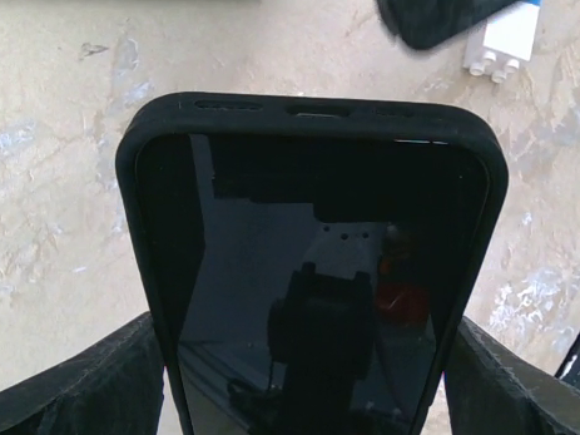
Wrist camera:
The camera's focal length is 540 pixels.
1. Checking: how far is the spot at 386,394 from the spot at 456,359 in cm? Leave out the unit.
2.4
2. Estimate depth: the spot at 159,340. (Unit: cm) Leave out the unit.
13.2
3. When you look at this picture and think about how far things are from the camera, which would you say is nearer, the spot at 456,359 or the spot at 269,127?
spot at 269,127
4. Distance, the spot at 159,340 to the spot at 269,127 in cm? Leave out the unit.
6.5
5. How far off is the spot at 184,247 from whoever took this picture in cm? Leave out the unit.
11.1
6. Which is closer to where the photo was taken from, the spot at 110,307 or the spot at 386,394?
spot at 386,394
